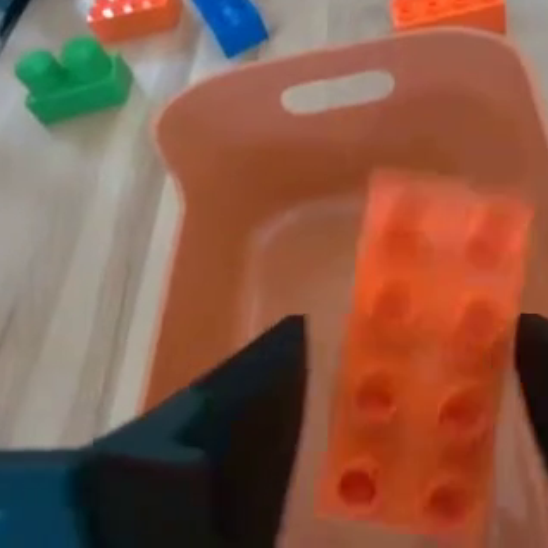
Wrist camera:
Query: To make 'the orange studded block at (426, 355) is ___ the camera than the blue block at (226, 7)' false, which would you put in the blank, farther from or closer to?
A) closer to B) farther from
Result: B) farther from
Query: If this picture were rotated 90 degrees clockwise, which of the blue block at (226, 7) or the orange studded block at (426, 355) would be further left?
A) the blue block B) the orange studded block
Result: B) the orange studded block
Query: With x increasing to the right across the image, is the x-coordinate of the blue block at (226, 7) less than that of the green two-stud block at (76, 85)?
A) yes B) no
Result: B) no
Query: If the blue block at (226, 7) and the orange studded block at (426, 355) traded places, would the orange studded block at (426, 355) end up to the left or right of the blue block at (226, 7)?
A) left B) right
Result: A) left
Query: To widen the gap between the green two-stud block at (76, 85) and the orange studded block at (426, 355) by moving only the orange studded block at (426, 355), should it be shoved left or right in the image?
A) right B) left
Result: A) right
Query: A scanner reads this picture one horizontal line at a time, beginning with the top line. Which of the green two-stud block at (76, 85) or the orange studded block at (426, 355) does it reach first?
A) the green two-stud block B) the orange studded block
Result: A) the green two-stud block
